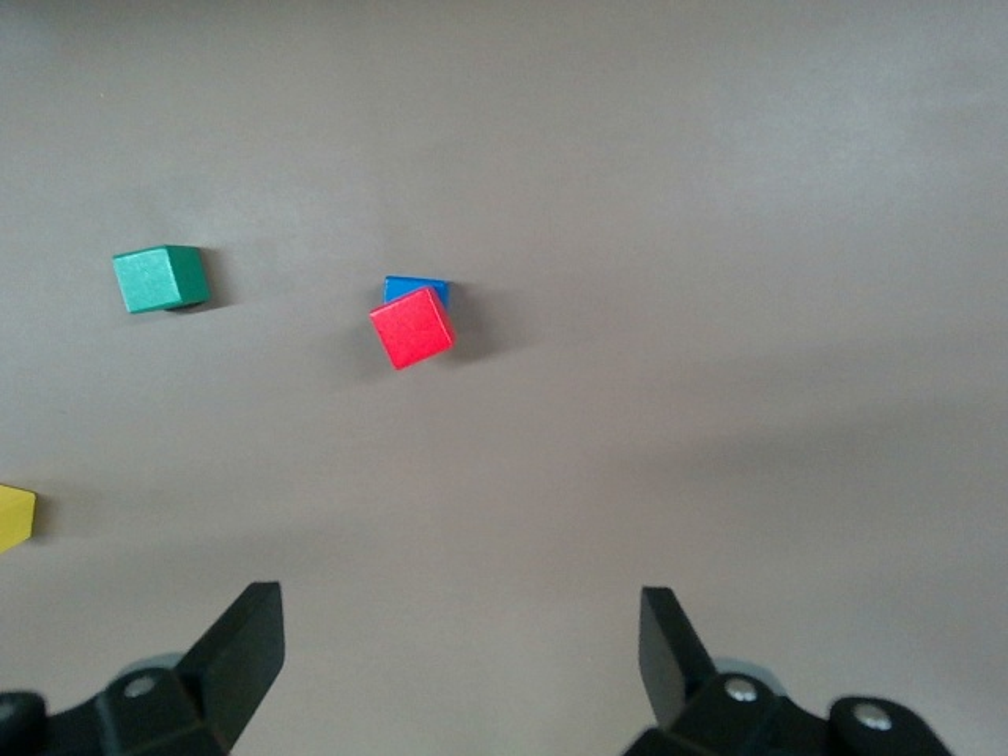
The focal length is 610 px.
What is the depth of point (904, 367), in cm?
55.4
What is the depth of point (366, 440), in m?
0.574
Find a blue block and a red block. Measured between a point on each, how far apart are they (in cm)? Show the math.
Blue block: pixel (397, 284), depth ≈ 50.7 cm
Red block: pixel (411, 323), depth ≈ 46.5 cm
Difference in the image plane ≈ 4.1 cm
Depth difference = 50.7 - 46.5 = 4.2 cm
Straight-line distance = sqrt(difference in the image plane^2 + depth difference^2) = sqrt(4.1^2 + 4.2^2) = 5.9 cm
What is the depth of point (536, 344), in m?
0.557
